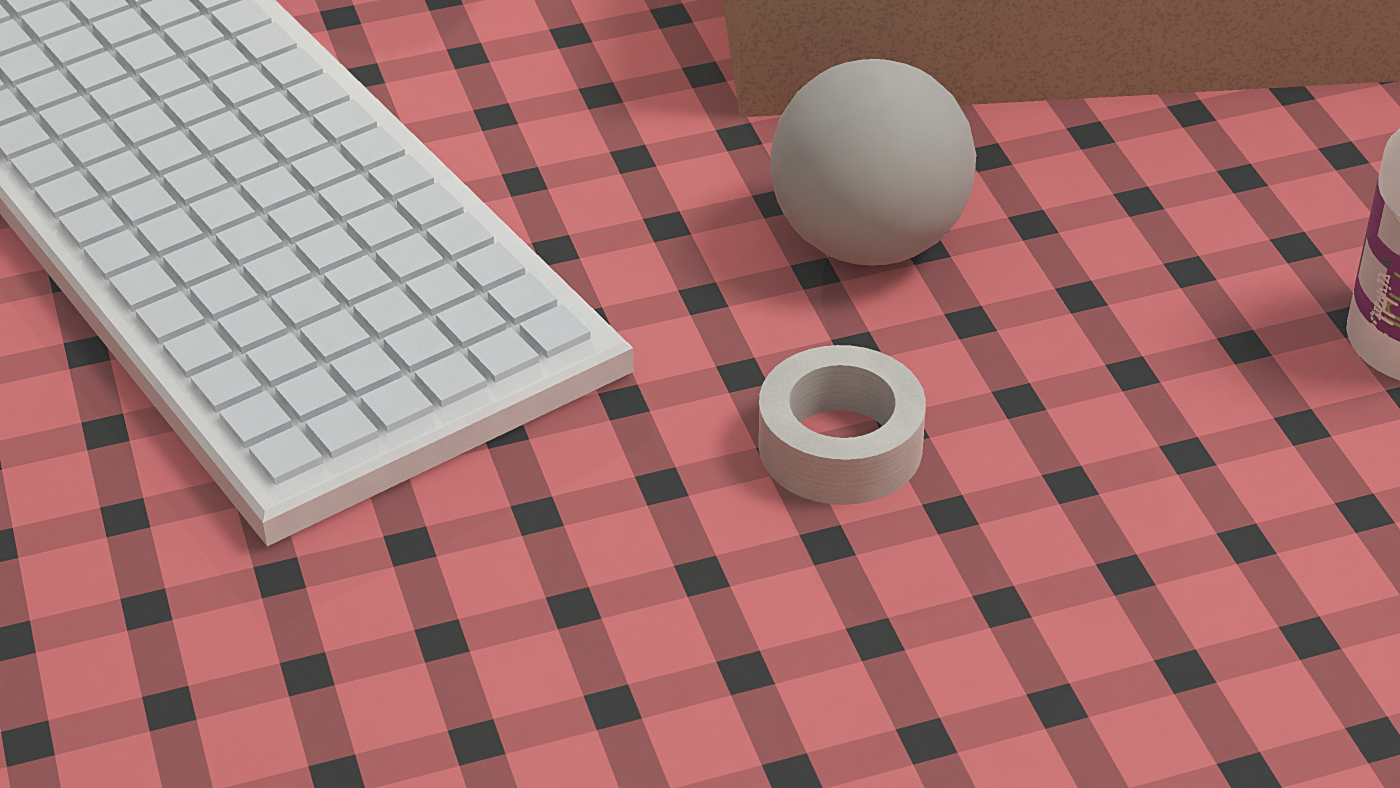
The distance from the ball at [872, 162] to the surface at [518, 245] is 0.120 meters.
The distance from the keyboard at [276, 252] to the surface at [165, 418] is 0.070 meters.
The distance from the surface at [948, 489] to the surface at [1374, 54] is 0.262 meters.
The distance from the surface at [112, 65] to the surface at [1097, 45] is 0.346 meters.
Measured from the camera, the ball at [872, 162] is 0.801 meters away.
